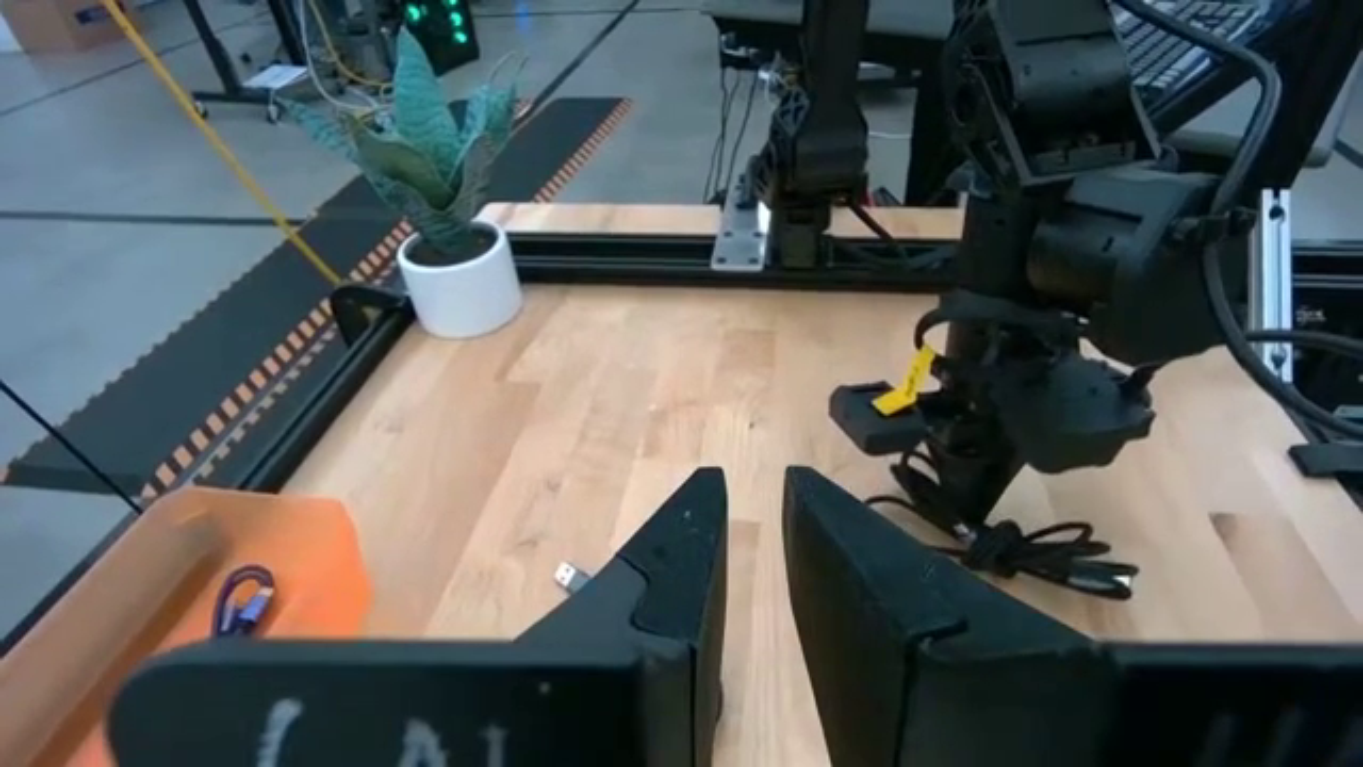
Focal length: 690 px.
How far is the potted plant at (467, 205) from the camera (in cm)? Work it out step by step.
True span ≈ 20.4 cm
Edges: (392, 86), (521, 291)
Span in pixels = √((521 - 392)² + (291 - 86)²) = 242 px
Depth = focal length · true span / span in pixels = 690 · 20.4 / 242 = 58.2 cm
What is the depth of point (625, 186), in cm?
304.1
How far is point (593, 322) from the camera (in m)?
0.65
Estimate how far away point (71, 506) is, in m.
1.78
